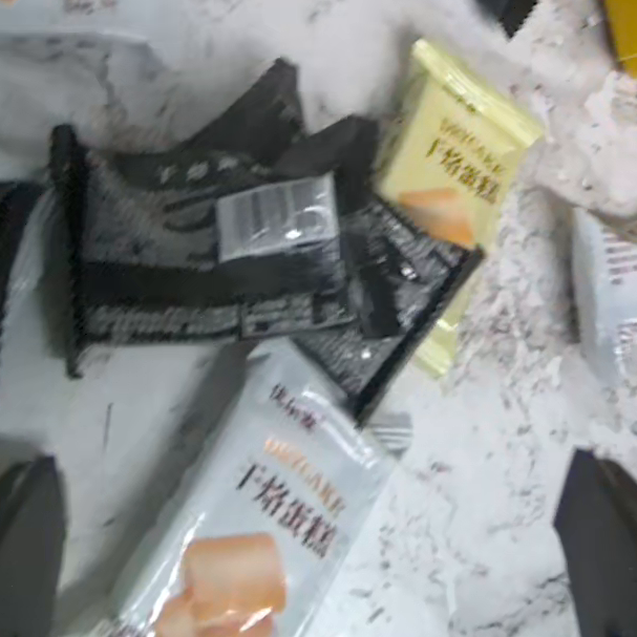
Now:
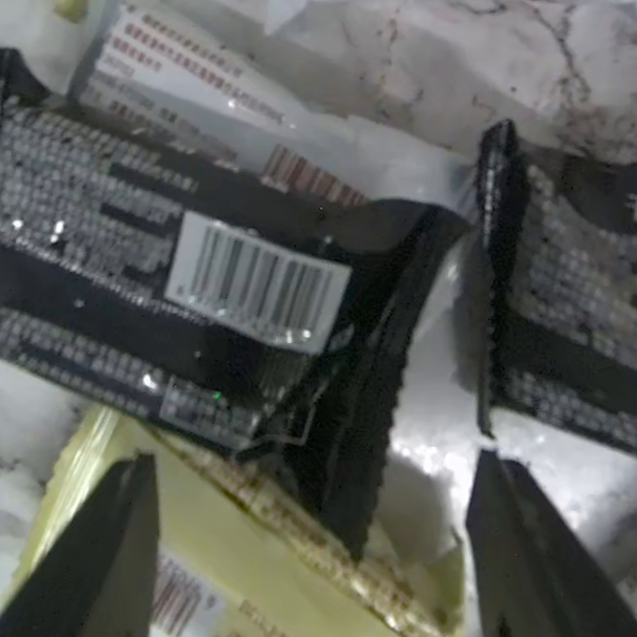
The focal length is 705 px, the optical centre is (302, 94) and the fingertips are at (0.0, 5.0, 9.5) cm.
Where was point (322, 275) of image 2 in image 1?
out of view
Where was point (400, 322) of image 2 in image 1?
out of view
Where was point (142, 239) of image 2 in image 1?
out of view
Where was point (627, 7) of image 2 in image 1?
[143, 48]
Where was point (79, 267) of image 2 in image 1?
out of view
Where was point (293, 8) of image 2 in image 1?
out of view
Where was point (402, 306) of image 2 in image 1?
out of view
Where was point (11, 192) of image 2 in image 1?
out of view
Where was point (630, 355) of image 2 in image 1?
[166, 257]
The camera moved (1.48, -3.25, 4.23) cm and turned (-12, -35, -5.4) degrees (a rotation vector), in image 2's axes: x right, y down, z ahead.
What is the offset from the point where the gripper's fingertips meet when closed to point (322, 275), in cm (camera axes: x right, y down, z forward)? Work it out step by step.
Match in image 1: out of view, so can't triangulate
Depth ≈ 10.7 cm
Right of the camera = (x − centre x) × depth ÷ focal length = (322 − 302) × 10.7 ÷ 705 = 0.3 cm
Down from the camera = (y − centre y) × depth ÷ focal length = (275 − 94) × 10.7 ÷ 705 = 2.7 cm
From the fingertips = (right, down, depth) − fingertips = (0.3, 2.7, 10.7) − (0.0, 5.0, 9.5) = (0.3, -2.3, 1.2) cm
Between the fingers? no
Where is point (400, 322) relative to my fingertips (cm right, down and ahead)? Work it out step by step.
Match in image 1: out of view, so can't triangulate
Depth ≈ 10.8 cm
Right of the camera ≈ 1.5 cm
Down from the camera ≈ 3.3 cm
From the fingertips = (right, down, depth) − fingertips = (1.5, 3.3, 10.8) − (0.0, 5.0, 9.5) = (1.5, -1.7, 1.3) cm
Between the fingers? no
